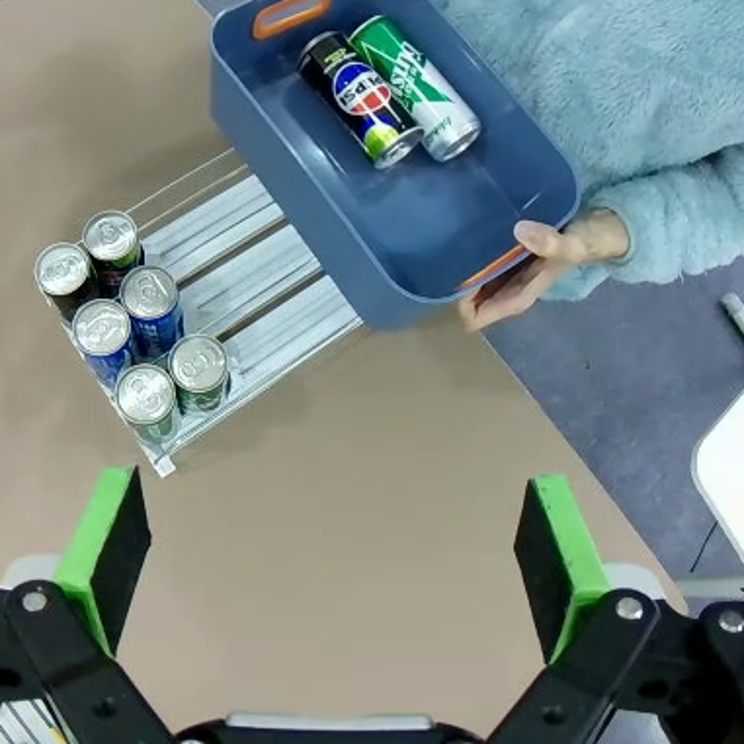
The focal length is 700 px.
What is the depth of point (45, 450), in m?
0.681
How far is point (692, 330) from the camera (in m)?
1.908
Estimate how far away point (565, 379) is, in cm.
179.7
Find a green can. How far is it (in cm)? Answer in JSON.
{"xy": [428, 98], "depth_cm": 56.5}
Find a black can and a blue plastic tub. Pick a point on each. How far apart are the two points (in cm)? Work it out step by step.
Black can: pixel (342, 79), depth: about 55.9 cm
Blue plastic tub: pixel (411, 235), depth: about 58.0 cm
Offset in the image plane: about 14.0 cm
Depth offset = 58.0 - 55.9 = 2.1 cm
Total distance = sqrt(offset in the image plane^2 + depth offset^2) = sqrt(14.0^2 + 2.1^2) = 14.2 cm
